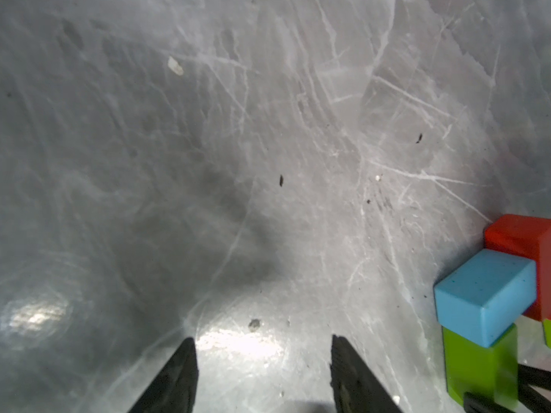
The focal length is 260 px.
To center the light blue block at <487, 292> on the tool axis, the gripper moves 13cm right and 2cm down.
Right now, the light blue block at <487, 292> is 14cm from the gripper tips.
